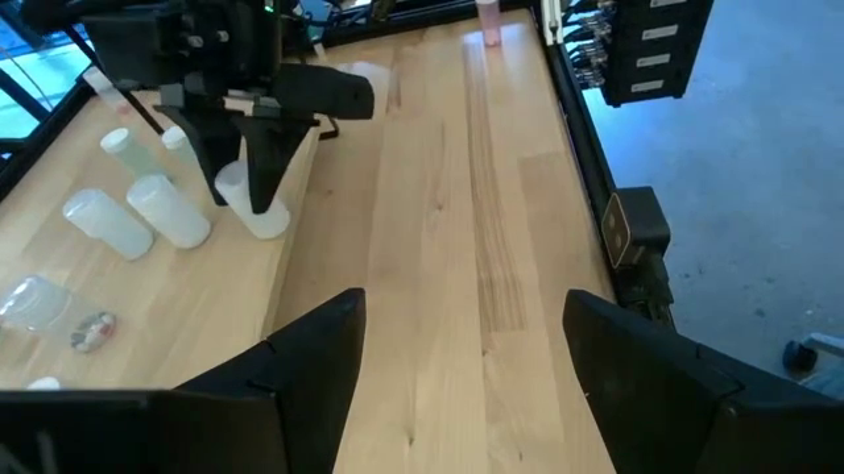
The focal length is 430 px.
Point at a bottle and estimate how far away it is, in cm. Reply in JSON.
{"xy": [92, 210], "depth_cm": 33.1}
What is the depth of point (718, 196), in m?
1.292
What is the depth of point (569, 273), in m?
0.328
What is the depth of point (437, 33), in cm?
59.8
